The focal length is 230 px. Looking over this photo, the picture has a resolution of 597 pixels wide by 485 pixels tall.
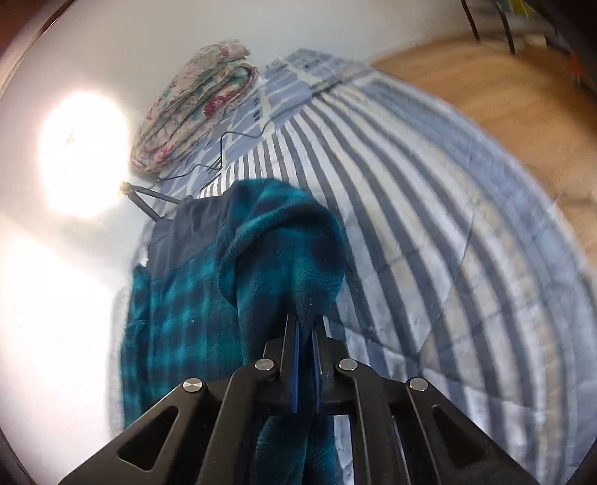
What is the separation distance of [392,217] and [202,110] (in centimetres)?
97.0

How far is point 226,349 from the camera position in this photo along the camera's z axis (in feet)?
0.66

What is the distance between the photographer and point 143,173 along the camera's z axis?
935 mm

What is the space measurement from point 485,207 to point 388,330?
0.11 m

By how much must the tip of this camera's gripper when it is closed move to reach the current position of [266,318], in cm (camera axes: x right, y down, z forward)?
(-2.1, 0.2, 0.7)

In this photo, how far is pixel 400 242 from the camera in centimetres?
14.9

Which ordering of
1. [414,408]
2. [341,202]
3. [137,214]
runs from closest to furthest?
[414,408]
[341,202]
[137,214]

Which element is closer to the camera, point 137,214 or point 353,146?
point 353,146

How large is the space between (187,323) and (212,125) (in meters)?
0.90

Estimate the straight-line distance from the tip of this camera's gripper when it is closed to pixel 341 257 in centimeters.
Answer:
5.1

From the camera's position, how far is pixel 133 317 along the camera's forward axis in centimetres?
34.8

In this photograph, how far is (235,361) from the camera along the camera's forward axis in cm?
18.8

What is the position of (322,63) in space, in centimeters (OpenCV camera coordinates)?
(7.2, -56.3, 49.3)

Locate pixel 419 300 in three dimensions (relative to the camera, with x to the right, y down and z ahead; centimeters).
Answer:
(7.5, 2.7, 12.6)

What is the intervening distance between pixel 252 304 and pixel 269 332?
0.02 m

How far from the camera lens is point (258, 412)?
0.06 meters

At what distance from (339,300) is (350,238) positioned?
0.05m

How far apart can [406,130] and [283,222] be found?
6.35 inches

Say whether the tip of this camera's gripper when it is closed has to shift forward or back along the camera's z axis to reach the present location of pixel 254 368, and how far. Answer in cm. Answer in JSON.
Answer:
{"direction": "back", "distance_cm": 5.4}

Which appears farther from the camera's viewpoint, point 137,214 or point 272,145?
point 137,214

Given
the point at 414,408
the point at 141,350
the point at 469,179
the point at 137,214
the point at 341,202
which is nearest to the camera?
the point at 414,408

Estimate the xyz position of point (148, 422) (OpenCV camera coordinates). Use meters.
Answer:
(-0.044, 0.049, 0.043)

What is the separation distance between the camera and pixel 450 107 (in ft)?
0.56

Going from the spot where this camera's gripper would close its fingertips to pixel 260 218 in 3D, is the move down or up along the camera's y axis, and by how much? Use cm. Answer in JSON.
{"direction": "up", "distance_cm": 6.4}

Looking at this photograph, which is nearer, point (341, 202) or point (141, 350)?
point (341, 202)

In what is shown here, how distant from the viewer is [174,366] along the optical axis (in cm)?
24.1

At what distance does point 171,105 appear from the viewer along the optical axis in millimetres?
702
